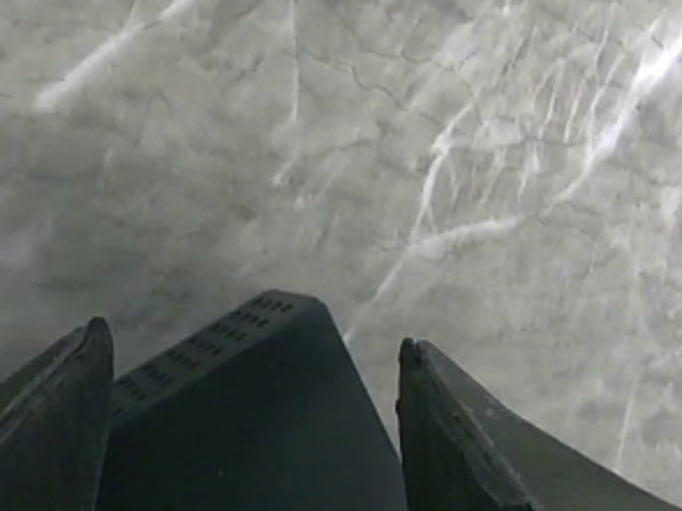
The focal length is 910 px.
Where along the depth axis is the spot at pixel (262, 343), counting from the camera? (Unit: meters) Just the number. 0.145
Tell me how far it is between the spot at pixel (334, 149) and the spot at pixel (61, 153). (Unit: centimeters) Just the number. 5.5
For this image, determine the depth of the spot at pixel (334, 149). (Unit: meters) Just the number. 0.187
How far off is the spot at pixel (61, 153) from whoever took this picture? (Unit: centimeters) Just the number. 16.1
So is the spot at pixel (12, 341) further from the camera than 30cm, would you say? no
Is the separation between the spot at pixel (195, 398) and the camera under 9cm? no
